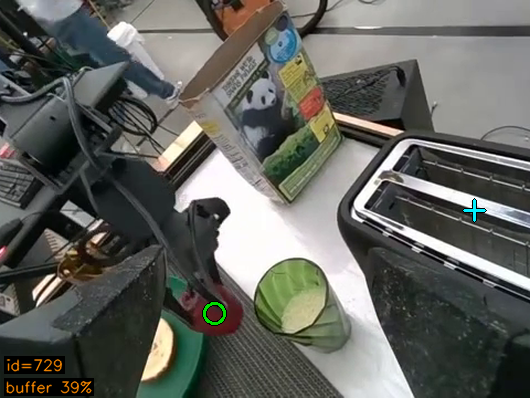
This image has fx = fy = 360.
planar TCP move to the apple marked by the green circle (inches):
left: 1.3, then down: 8.6
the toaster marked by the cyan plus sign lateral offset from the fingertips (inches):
right: 6.9
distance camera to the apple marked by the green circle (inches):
16.7
